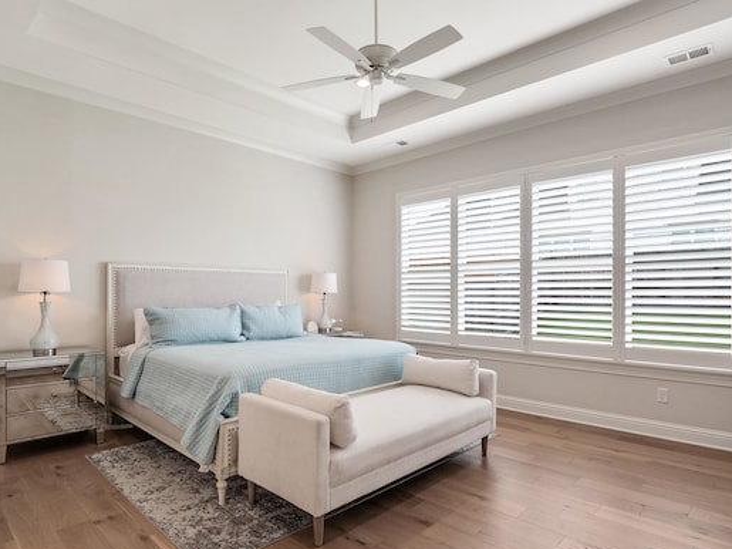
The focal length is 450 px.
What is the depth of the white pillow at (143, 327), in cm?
392.6
